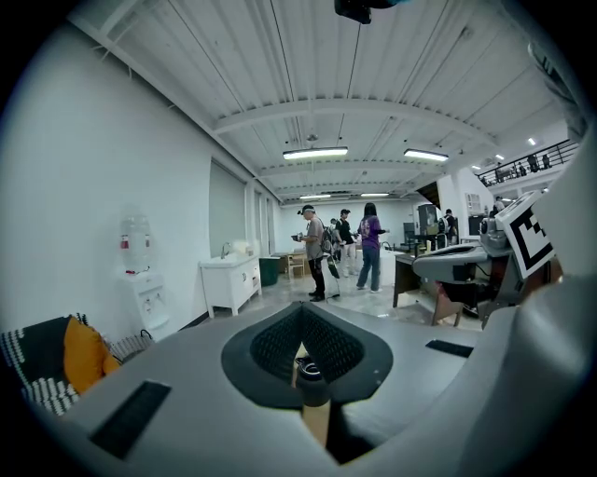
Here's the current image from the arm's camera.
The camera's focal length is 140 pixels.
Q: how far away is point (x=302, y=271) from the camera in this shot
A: 3.62 m
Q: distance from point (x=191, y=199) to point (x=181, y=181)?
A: 0.28 m
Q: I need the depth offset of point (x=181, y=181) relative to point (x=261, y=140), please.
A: -0.93 m
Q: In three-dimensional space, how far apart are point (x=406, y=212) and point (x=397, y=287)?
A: 4.60 m
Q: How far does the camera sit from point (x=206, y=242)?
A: 1.83 m
